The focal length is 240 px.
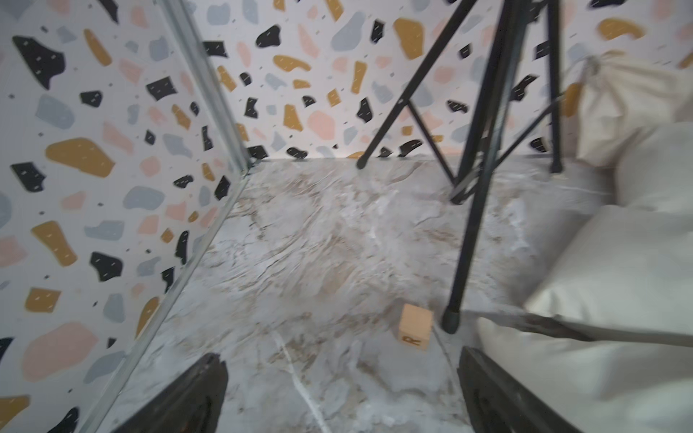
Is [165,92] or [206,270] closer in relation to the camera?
[206,270]

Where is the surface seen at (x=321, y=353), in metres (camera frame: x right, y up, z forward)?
(-0.023, -0.132, 0.266)

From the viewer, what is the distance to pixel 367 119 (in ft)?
1.52

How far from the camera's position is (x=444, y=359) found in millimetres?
249

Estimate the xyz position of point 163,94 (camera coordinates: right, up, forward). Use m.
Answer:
(-0.289, 0.198, 0.393)

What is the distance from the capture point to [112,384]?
0.915ft

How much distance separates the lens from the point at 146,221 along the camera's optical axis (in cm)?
37.3

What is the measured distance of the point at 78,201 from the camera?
0.958 ft

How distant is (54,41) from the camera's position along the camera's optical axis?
0.27m

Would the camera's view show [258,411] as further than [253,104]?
No

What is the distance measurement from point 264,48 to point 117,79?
20.8 cm

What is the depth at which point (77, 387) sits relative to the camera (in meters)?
0.29

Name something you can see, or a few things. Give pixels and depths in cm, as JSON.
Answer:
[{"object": "bag", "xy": [618, 280], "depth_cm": 21.0}]

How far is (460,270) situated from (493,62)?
19.2cm

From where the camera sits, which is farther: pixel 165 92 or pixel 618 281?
pixel 165 92

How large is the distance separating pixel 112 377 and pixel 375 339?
13.83 inches

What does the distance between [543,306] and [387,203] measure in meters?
0.23

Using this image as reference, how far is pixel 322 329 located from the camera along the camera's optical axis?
0.28 m
